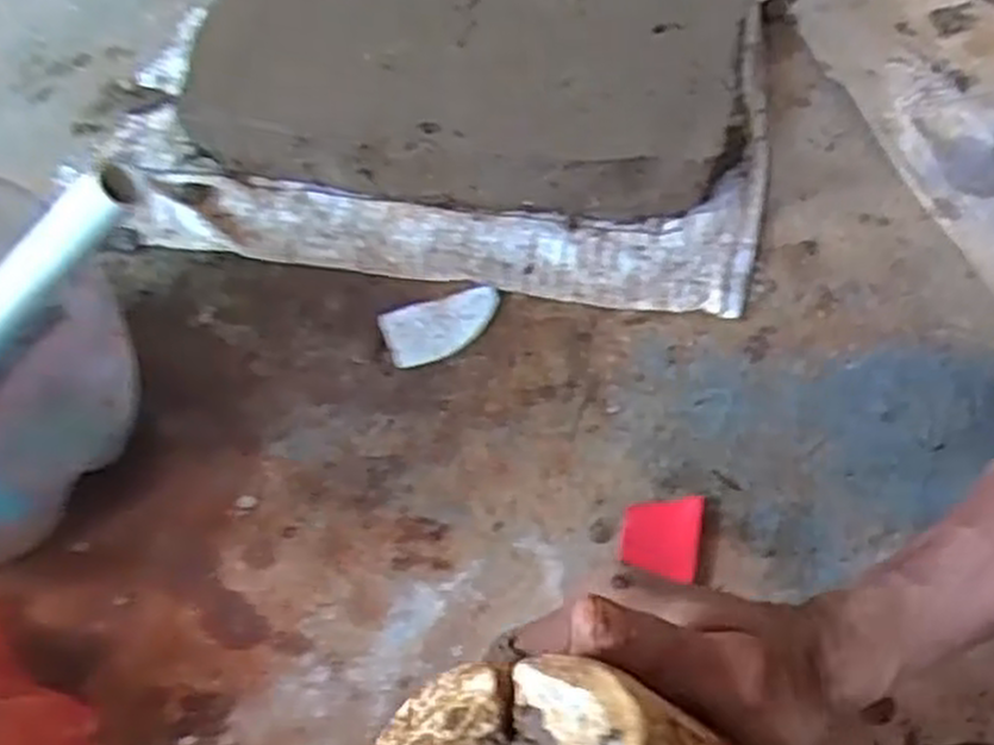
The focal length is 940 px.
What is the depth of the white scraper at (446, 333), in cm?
65.8
